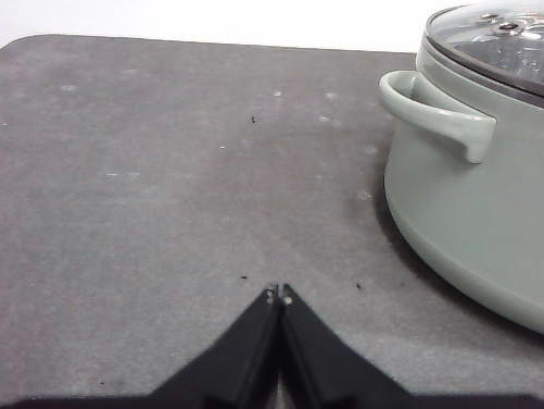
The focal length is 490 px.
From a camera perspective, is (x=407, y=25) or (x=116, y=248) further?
(x=407, y=25)

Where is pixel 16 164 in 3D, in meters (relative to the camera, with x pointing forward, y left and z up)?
(0.419, 0.214, 0.033)

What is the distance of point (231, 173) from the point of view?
0.425 metres

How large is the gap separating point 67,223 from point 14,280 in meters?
0.061

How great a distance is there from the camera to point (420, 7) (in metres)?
0.745

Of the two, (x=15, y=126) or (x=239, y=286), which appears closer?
(x=239, y=286)

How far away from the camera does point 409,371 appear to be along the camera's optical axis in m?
0.258

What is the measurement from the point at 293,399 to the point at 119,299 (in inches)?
8.47

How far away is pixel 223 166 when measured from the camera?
1.423 feet

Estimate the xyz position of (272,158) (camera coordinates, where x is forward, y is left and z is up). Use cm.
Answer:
(45.2, 0.0, 4.3)

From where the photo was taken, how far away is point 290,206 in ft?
1.267

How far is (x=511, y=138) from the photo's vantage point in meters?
0.233

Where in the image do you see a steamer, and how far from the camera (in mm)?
(509, 189), 240 mm

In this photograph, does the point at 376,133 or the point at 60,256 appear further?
the point at 376,133

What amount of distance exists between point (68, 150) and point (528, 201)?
37.2 centimetres

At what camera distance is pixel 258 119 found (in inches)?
20.69

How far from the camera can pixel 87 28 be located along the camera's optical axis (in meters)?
0.741

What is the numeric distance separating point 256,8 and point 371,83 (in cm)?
22.8
